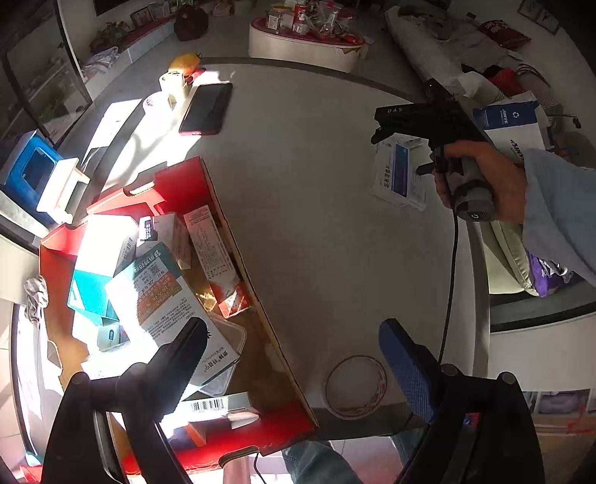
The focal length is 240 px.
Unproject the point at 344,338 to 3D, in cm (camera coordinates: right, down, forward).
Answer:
(4.8, 10.0, 22.4)

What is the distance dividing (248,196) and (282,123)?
0.16m

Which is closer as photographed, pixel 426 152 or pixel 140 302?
pixel 140 302

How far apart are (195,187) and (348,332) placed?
0.747 ft

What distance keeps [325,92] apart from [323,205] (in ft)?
0.96

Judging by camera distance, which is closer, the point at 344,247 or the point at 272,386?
the point at 272,386

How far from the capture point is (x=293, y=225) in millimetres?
267

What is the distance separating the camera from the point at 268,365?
209 mm

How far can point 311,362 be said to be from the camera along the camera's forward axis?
21.2cm

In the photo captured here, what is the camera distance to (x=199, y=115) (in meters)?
0.34

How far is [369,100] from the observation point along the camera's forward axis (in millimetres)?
415

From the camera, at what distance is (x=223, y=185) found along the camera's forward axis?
281 mm

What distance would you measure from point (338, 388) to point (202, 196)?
0.26m

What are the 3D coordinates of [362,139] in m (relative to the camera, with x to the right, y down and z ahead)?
(0.106, -0.168, 0.344)

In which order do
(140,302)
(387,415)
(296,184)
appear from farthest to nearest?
1. (296,184)
2. (387,415)
3. (140,302)

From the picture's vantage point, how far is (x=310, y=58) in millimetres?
1108

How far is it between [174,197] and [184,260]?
0.07m

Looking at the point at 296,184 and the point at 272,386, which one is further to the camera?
the point at 296,184

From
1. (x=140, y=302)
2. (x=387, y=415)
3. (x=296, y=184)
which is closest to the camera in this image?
(x=140, y=302)

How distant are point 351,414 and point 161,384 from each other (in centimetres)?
21.8

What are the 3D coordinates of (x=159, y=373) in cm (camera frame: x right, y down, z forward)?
(-4.7, 4.5, 6.0)

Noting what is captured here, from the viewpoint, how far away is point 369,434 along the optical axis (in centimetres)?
18.7

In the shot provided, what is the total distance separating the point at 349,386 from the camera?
0.20 m
